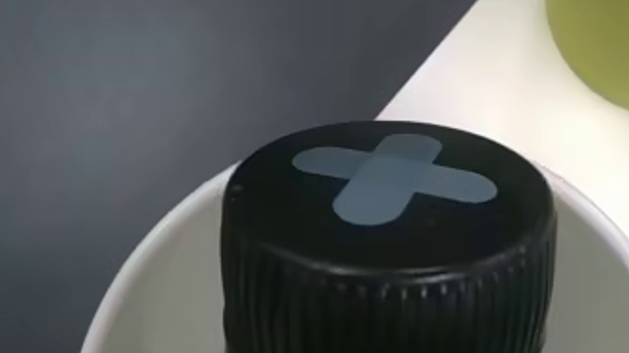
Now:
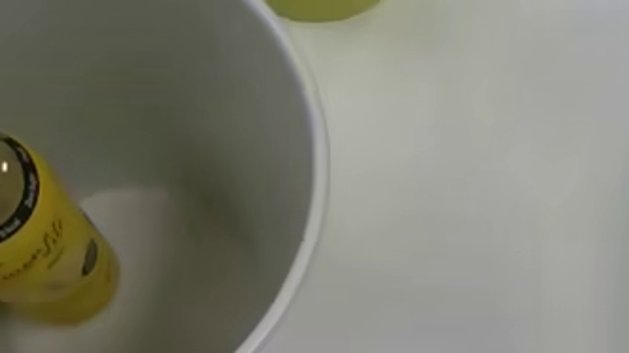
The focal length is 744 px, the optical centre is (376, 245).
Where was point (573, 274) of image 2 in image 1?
out of view
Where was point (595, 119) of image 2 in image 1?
out of view
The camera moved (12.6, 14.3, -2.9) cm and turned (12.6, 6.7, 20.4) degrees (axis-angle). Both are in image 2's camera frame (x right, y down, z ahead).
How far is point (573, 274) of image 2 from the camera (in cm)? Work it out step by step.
Match in image 1: out of view, so can't triangulate
Depth by eye ~ 51.7 cm
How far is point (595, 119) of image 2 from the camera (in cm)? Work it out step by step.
Match in image 1: out of view, so can't triangulate
Depth by eye ~ 55.5 cm
